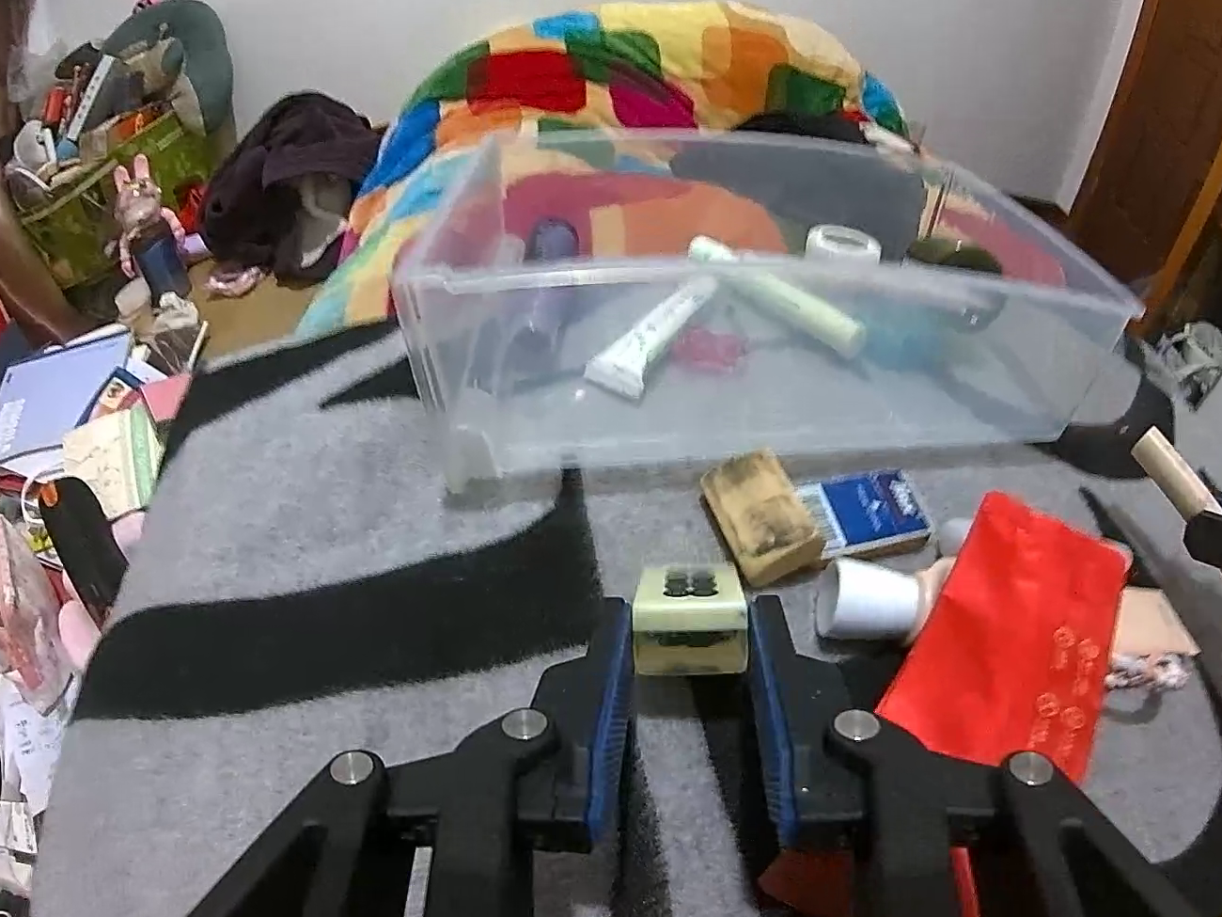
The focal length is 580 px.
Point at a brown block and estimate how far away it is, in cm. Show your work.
Pixel: (761, 516)
Endpoints: (722, 536), (798, 498)
Span in the image = √((798 − 722)² + (536 − 498)²) = 85 px
True span ≈ 2.4 cm
Distance = focal length × true span ÷ span in the image = 580 × 2.4 ÷ 85 = 16.4 cm
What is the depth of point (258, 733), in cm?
10.9
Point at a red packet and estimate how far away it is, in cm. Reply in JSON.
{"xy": [1013, 635], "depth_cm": 12.3}
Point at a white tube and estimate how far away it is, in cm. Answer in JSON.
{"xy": [651, 338], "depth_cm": 15.3}
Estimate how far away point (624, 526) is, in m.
0.172
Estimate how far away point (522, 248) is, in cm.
25.9
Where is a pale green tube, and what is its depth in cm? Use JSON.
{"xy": [788, 300], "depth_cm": 15.0}
